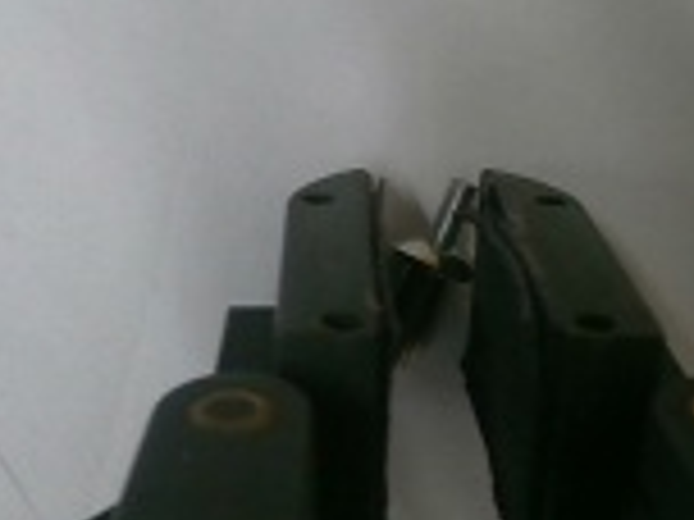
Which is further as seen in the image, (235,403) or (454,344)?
(454,344)

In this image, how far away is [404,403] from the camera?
4.19 inches

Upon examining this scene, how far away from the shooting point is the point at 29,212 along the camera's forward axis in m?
0.108

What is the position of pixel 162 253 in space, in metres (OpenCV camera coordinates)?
(-0.020, -0.001, 0.109)

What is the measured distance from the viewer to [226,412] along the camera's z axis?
6.8 cm

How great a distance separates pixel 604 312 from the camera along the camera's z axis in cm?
7.5

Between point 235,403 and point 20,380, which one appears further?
point 20,380

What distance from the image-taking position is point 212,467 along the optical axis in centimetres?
6.2

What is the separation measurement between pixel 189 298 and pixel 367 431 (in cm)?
4.2

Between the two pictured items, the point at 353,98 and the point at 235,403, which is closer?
the point at 235,403

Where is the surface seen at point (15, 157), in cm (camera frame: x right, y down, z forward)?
(-3.6, -1.1, 10.8)

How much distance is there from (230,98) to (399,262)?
0.028 meters

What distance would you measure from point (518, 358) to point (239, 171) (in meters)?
0.042

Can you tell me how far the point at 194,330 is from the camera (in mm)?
109

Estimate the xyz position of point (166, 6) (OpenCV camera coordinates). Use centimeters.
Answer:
(-2.0, -2.8, 10.7)

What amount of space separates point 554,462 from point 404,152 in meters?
0.044

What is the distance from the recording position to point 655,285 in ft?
0.365

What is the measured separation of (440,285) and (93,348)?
0.039 m

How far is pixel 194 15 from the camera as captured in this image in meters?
0.108

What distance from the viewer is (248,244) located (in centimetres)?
10.9
